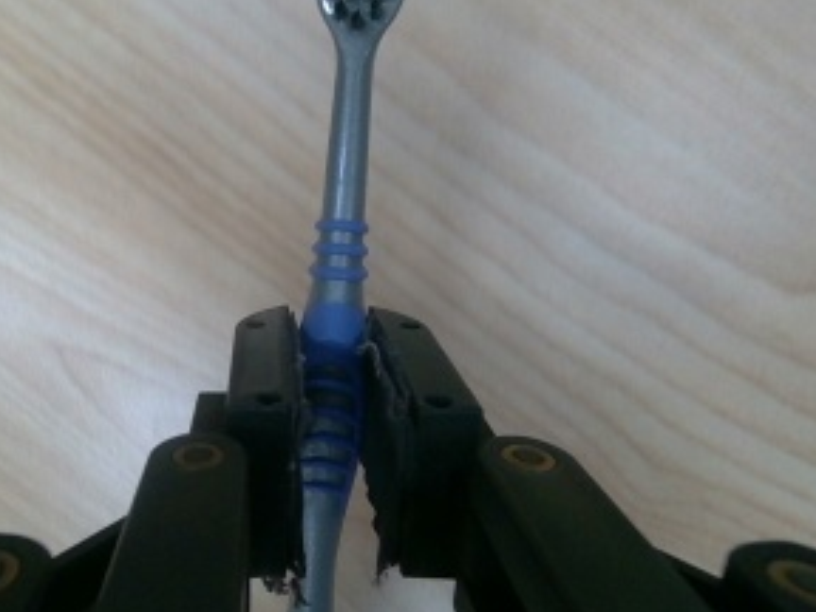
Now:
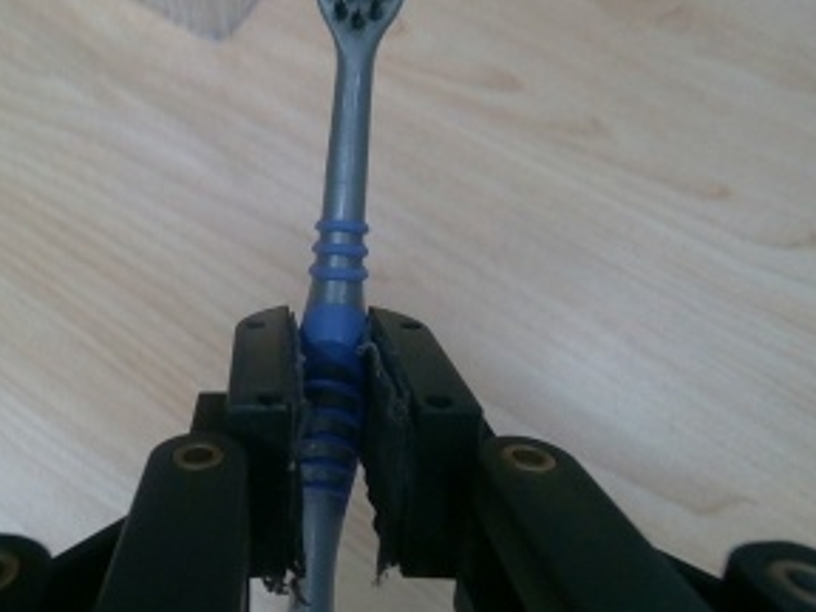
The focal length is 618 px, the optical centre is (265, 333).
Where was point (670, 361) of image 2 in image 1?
[801, 86]
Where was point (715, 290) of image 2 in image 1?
out of view
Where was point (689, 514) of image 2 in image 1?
[781, 294]
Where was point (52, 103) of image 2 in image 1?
out of view
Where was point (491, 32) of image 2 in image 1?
out of view
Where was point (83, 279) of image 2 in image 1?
out of view
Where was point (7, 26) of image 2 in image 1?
out of view
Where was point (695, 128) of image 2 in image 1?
out of view
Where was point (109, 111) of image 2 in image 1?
out of view
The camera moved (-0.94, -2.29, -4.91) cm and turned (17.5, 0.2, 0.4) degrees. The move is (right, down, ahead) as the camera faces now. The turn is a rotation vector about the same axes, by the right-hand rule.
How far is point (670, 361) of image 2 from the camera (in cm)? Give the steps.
Same point in image 1: (801, 86)
Lens distortion: small
With the camera's turn undone = (801, 86) rotated by (-17.5, -0.2, -0.4) degrees = (759, 284)
Disparity in x = 759 - 670 = 89 px
Pixels from centre = 759 - 265 = 494 px
Depth = (focal length · move right - pixels from centre · move ahead) / disparity = (618 · (-0.94) - 494 · (-4.91)) / 89 = (-580.92 - (-2425.54)) / 89 = 1844.62 / 89 = 20.7 cm
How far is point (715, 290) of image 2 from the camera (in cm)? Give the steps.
Same point in image 1: out of view, so can't triangulate
Depth by eye ≈ 21.3 cm
